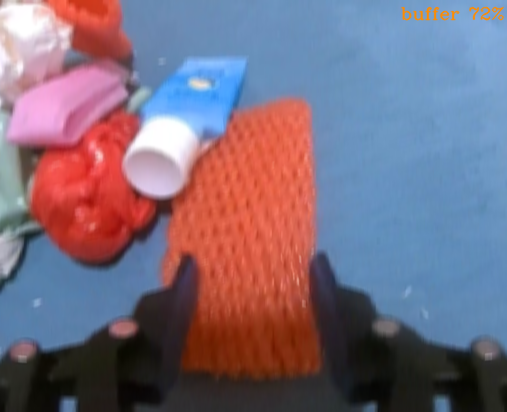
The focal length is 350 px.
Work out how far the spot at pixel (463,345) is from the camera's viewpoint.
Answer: 10.6 centimeters
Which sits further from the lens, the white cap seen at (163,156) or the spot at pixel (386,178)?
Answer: the spot at pixel (386,178)
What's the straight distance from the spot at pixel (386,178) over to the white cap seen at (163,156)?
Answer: 10.1 centimeters
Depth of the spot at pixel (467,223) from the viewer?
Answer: 13.5 centimeters
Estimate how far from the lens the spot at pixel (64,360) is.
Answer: 6.9 centimeters
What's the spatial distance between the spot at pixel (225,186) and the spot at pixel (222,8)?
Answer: 22.5 centimeters
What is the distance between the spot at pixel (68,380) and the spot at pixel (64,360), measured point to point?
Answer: 0.6 centimeters
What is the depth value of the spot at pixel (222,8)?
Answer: 29.0 centimeters
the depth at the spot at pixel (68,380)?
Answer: 6.5 centimeters
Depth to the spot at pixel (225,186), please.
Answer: 15.2 centimeters
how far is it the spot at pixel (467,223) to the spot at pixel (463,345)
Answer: 5.6 centimeters
